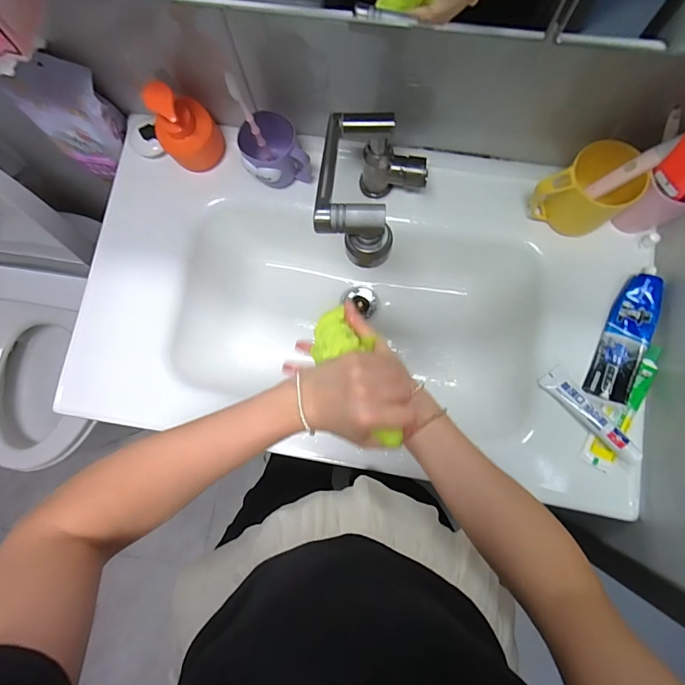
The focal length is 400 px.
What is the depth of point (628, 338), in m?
0.532
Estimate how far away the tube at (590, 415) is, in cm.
53.6
